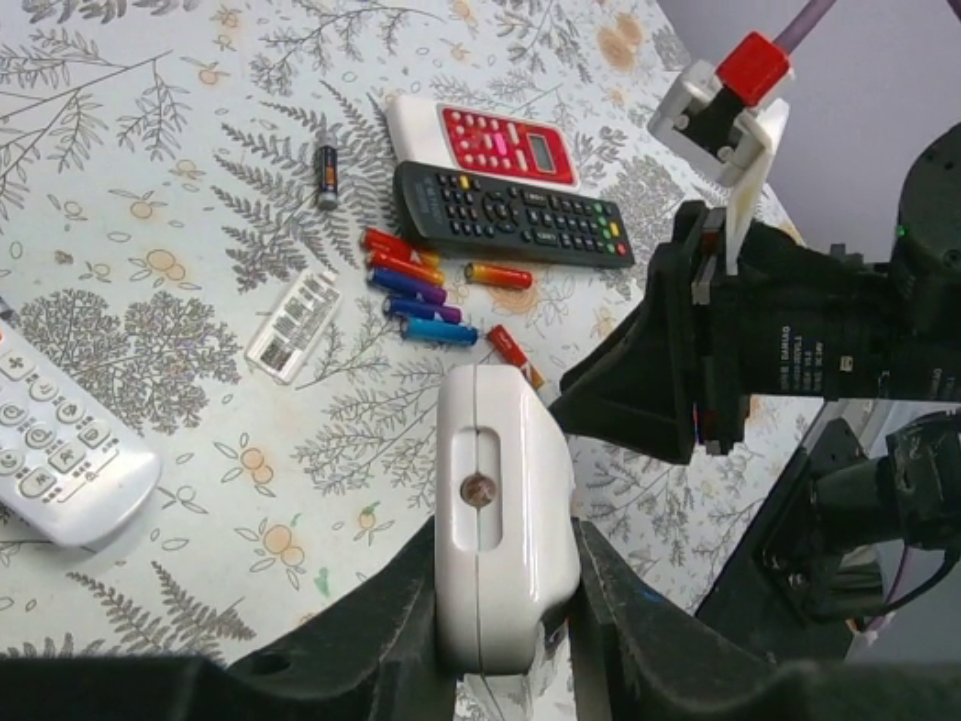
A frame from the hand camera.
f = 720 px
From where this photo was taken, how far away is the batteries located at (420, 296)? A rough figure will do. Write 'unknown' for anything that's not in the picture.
Estimated at 381 millimeters.
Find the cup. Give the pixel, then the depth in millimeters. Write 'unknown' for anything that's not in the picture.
unknown
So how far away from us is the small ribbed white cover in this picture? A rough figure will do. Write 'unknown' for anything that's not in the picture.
Its depth is about 340 millimeters.
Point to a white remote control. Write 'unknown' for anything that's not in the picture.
(52, 432)
